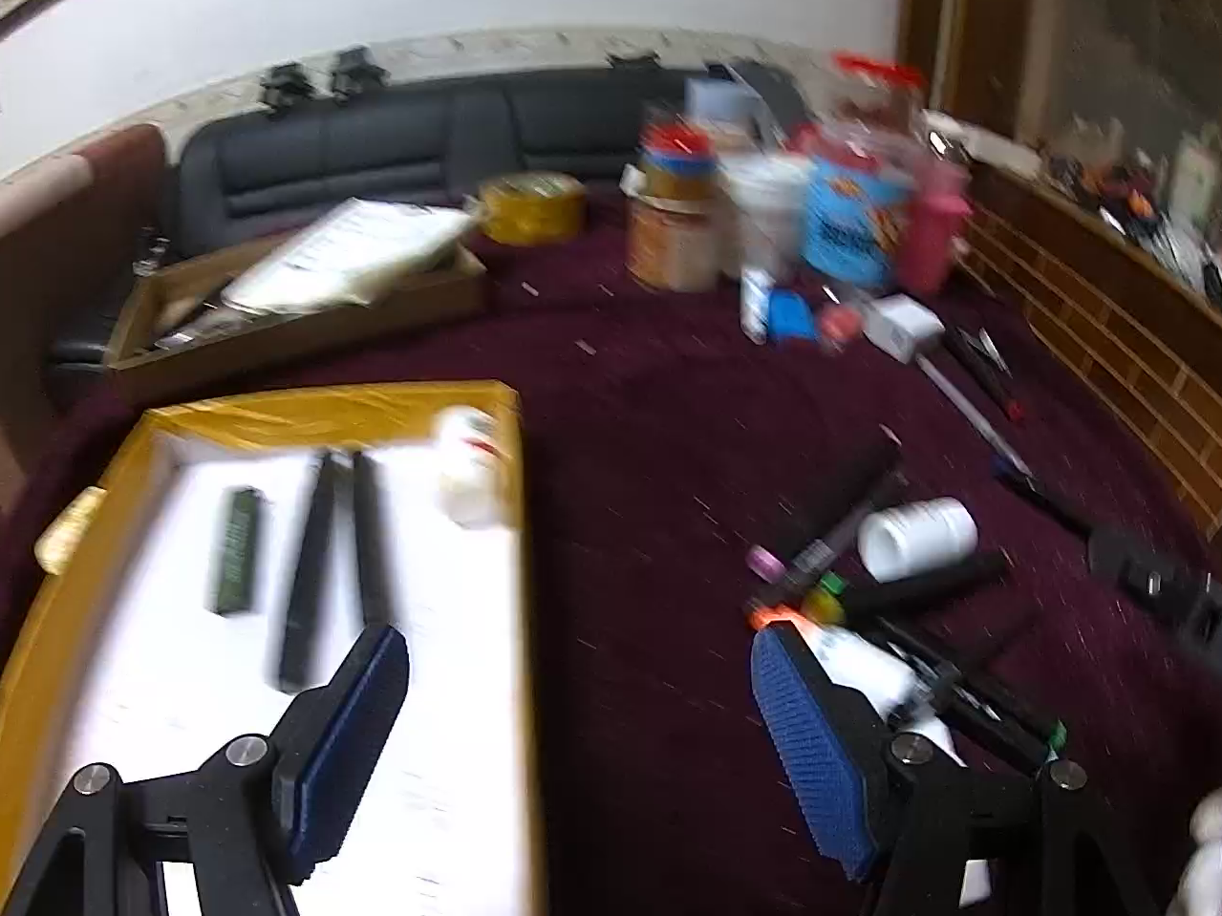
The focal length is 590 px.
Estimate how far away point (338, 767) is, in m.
0.077
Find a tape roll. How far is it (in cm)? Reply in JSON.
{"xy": [532, 208], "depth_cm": 55.0}
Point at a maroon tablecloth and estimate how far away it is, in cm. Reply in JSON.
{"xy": [685, 423], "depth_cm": 35.6}
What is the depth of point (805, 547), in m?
0.272
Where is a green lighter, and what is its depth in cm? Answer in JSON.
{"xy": [236, 547], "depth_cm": 25.7}
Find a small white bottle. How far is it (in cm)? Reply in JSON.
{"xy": [465, 466], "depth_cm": 27.8}
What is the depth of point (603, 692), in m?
0.229
